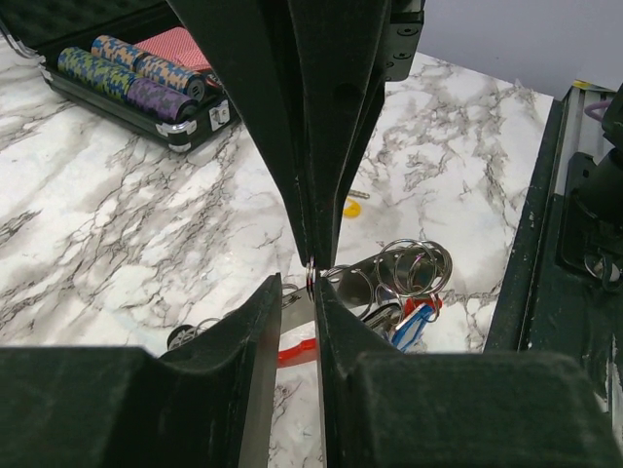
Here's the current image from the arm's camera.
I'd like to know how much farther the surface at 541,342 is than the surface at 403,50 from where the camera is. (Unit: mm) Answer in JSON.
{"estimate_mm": 167}
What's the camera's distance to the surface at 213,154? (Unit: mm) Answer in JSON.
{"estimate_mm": 401}
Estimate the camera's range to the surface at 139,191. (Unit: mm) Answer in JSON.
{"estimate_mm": 356}
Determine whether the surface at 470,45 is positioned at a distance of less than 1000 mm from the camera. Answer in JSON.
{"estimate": true}
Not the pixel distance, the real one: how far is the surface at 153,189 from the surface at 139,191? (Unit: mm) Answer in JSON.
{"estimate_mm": 12}
